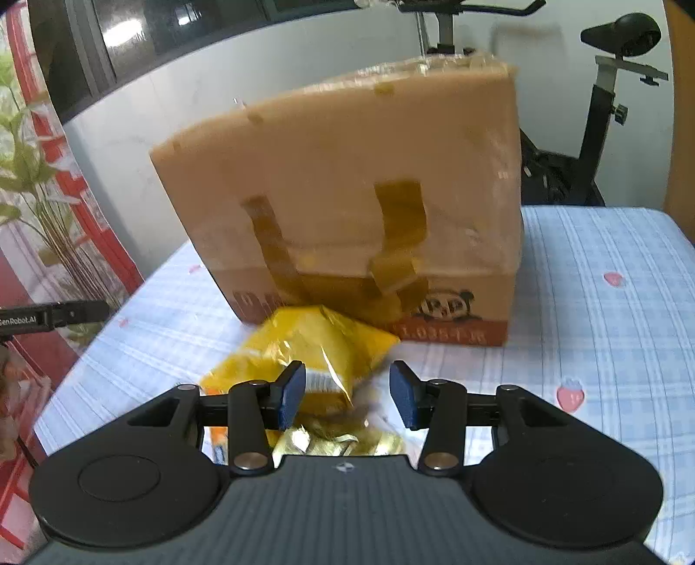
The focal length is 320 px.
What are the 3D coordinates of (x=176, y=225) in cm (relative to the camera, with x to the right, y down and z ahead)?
(-62.7, -23.8, 107.5)

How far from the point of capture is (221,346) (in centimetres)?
35.0

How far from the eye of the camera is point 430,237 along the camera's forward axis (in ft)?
0.66

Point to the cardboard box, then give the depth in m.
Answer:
[356, 195], 0.199 m

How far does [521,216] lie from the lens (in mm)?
178

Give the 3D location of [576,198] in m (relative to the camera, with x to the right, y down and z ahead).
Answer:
(0.676, -0.267, 0.747)

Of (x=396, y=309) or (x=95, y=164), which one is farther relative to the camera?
(x=95, y=164)

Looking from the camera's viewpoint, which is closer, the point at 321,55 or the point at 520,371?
the point at 520,371

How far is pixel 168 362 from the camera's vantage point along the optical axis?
35.2 centimetres

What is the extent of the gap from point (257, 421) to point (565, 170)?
102.7 cm

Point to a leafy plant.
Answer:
[39,187]

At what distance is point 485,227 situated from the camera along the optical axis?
0.18 m

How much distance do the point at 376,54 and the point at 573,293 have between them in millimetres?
1305

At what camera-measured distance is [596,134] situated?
57.1 centimetres

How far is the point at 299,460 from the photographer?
57 millimetres

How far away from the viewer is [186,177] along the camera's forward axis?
0.24 metres

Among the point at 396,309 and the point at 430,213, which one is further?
the point at 396,309

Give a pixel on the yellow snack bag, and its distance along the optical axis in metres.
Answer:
[304, 343], 0.216 metres

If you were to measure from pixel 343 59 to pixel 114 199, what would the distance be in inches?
40.14

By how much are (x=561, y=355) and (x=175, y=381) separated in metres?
0.39
